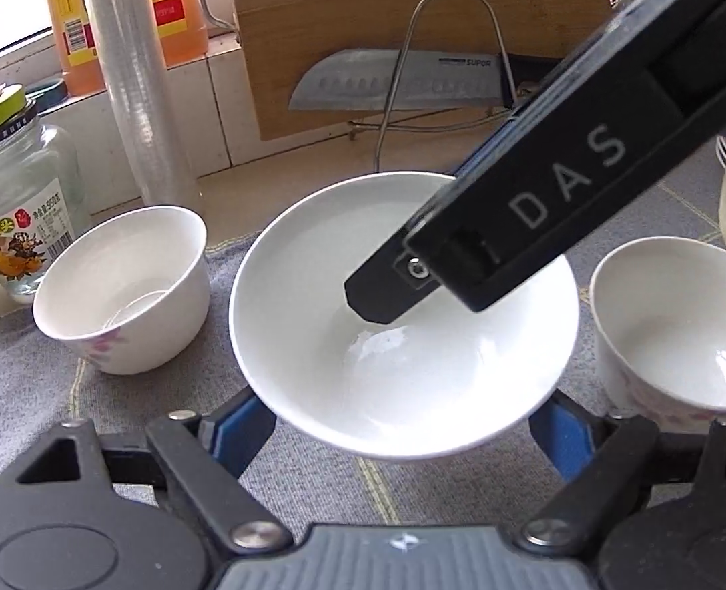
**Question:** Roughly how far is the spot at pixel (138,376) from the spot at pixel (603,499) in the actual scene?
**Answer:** ~9.9 inches

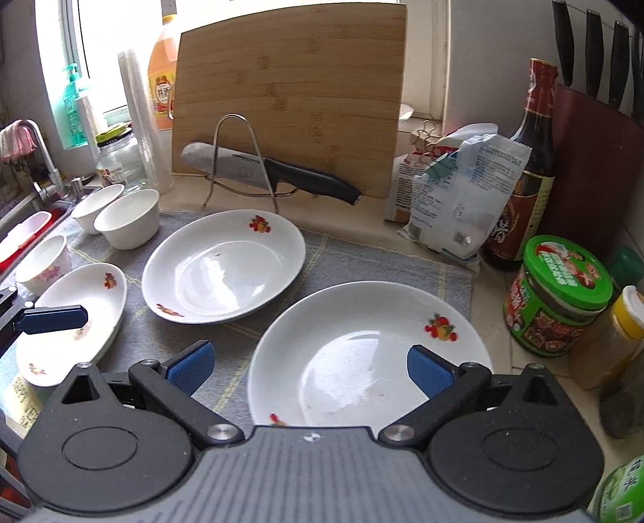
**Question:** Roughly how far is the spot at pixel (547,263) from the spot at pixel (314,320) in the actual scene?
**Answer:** ~8.4 inches

